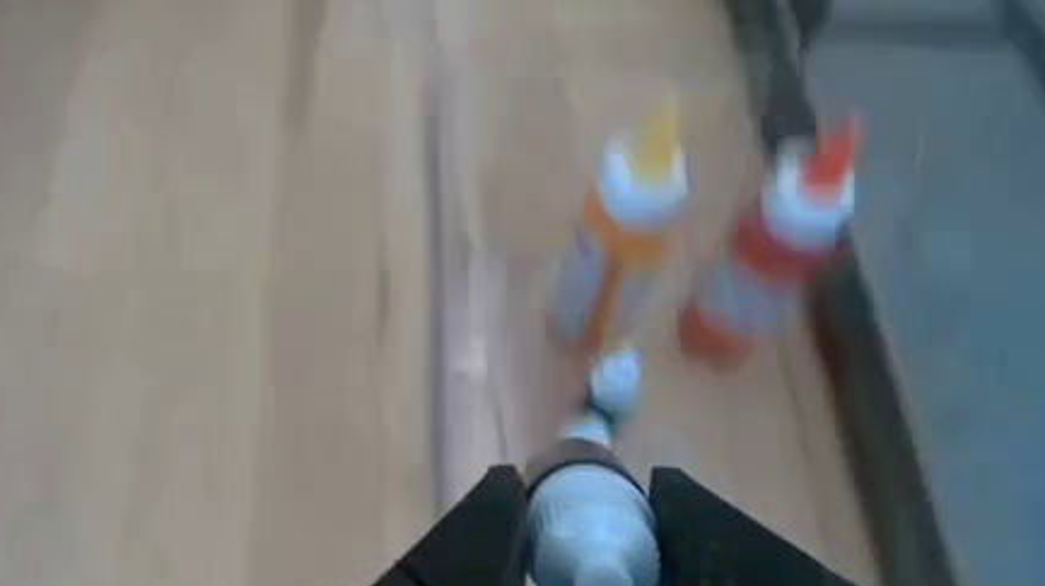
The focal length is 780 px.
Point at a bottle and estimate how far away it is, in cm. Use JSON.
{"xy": [633, 203], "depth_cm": 24.7}
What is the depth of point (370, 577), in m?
0.28
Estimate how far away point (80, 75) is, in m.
0.36
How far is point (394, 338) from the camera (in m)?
0.32
